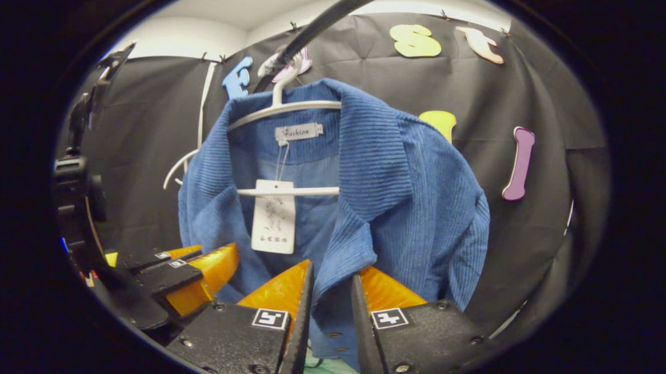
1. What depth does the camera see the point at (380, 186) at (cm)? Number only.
13.7
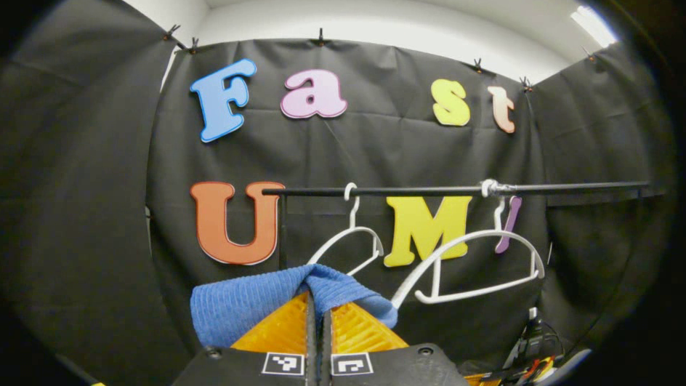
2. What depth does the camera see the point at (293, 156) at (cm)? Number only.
67.6
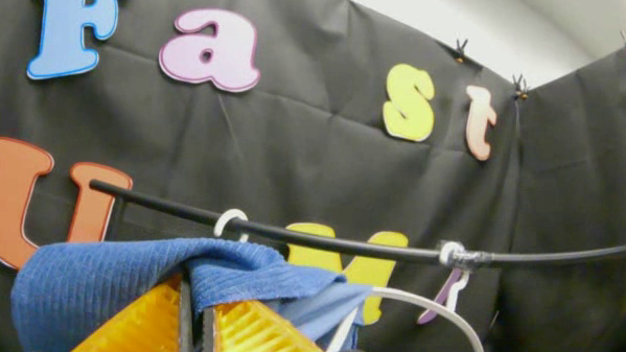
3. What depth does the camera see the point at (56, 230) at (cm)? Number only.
46.5
